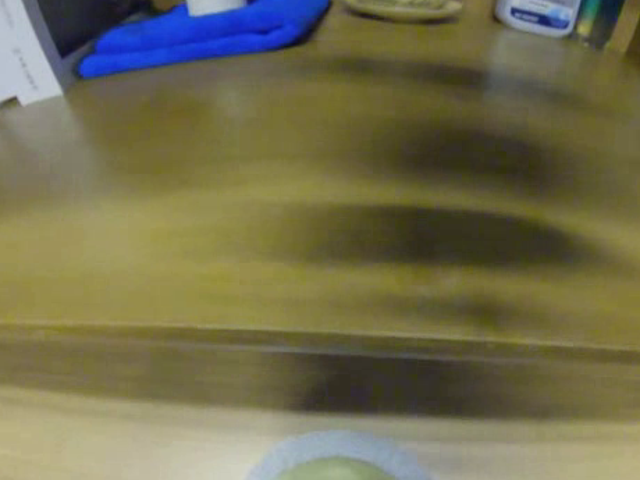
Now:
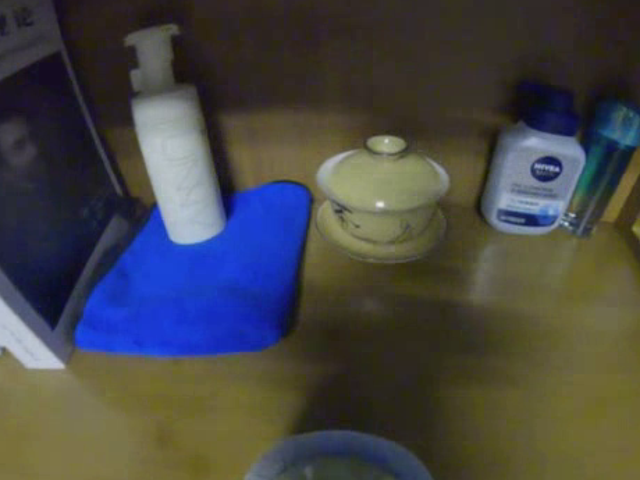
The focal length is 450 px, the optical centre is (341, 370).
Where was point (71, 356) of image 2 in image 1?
[72, 85]
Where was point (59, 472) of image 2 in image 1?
[21, 164]
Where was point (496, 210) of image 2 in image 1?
[508, 9]
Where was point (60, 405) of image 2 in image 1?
[47, 135]
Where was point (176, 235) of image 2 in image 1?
[196, 9]
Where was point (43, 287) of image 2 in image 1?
[62, 36]
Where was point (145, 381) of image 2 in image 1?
[144, 86]
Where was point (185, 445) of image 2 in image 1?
[175, 111]
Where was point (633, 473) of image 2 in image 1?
out of view
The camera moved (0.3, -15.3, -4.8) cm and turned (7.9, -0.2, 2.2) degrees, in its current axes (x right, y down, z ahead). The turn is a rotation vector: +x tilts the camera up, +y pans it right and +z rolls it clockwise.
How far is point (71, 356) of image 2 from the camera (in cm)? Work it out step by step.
In image 1: (72, 85)
Lens distortion: too large to triangulate
Depth by eye ≈ 25.7 cm
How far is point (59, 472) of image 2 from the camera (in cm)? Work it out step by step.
In image 1: (21, 164)
Lens distortion: too large to triangulate
Depth by eye ≈ 21.3 cm
